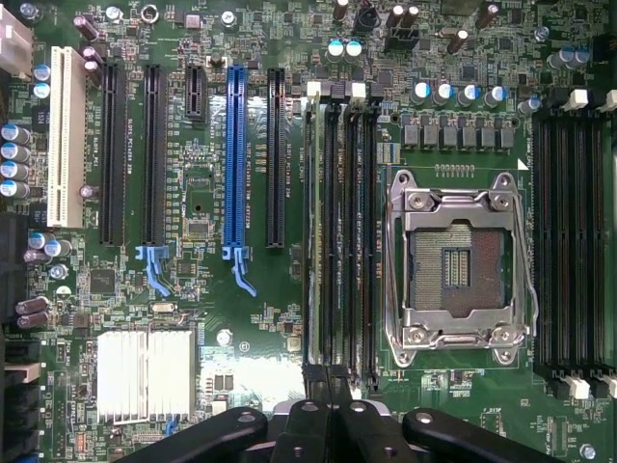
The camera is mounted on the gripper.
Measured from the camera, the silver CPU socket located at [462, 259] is 7.9 in away.
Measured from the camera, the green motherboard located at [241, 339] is 7.7 in away.
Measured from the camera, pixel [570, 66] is 8.2 in away.
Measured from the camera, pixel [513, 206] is 8.0 in away.
